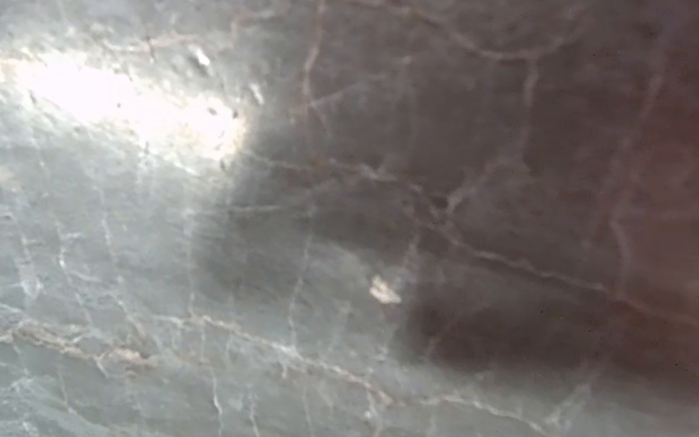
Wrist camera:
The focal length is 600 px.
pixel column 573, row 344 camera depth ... 0.110 metres
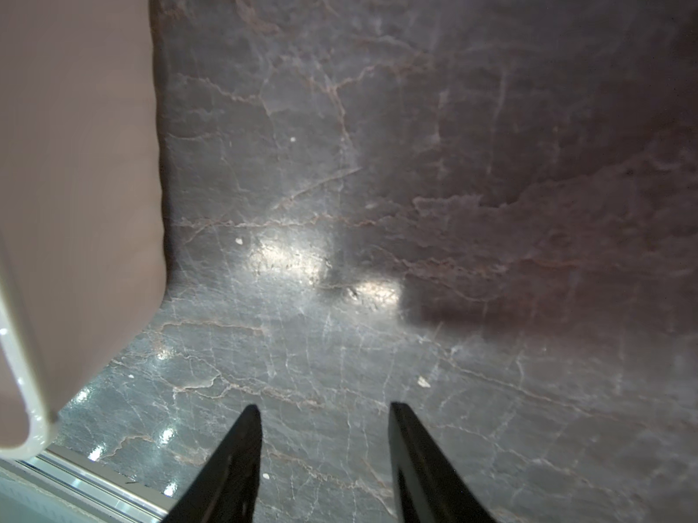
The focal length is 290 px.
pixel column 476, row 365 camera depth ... 0.121 metres
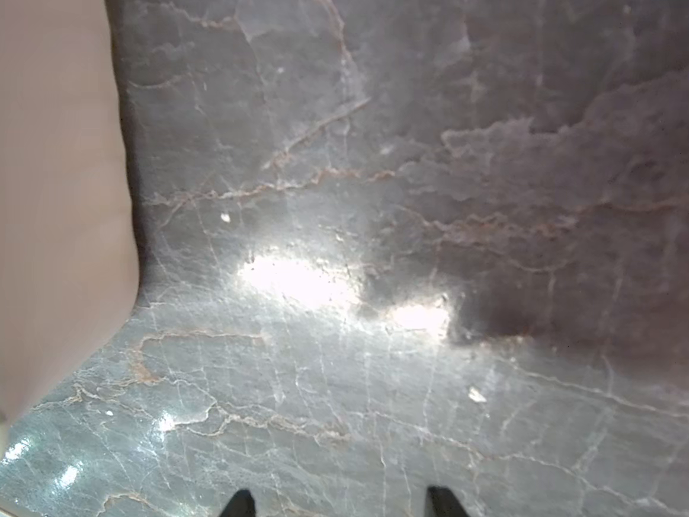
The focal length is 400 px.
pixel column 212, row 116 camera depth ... 0.119 metres
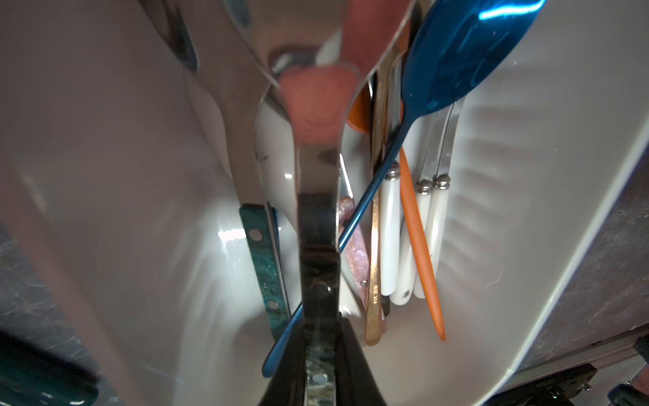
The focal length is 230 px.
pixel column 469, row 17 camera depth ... 0.072 metres
